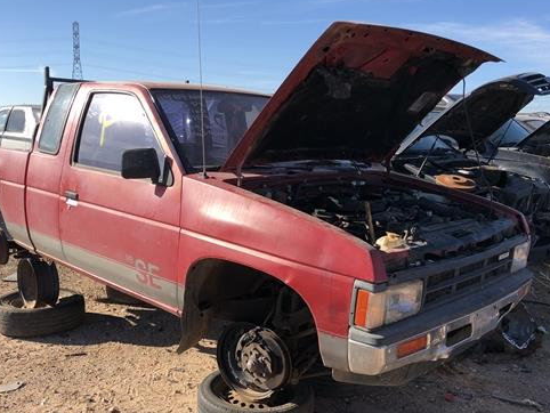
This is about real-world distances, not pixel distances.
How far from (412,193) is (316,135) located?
0.87 meters

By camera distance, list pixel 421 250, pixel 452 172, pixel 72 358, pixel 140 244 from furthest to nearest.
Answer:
pixel 452 172 → pixel 72 358 → pixel 140 244 → pixel 421 250

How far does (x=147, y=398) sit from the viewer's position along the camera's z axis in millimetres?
3660

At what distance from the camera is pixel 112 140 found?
384cm

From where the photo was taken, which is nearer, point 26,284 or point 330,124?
point 330,124

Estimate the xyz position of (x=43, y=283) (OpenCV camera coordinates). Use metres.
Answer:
(-1.97, 0.65, 4.78)

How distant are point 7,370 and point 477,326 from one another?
3179 millimetres

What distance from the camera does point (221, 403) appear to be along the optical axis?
10.4 feet

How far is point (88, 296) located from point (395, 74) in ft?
12.3

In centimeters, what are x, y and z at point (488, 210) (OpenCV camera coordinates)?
(147, 3, 397)

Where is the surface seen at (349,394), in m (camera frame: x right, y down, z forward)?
(0.48, 1.21, 3.65)

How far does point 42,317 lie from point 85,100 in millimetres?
1785

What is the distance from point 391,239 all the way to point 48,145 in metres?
2.81

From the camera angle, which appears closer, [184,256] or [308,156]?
[184,256]

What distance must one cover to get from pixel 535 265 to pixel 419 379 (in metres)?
2.92

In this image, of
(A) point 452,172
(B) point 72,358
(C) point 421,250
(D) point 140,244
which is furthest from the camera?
(A) point 452,172

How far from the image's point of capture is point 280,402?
10.7 ft

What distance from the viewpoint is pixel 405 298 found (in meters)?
2.65

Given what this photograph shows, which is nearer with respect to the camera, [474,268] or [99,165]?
[474,268]

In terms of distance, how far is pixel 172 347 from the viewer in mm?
4502

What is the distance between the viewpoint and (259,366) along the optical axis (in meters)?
3.11

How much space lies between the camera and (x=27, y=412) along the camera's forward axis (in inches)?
135

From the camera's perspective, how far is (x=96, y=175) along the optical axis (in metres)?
3.82
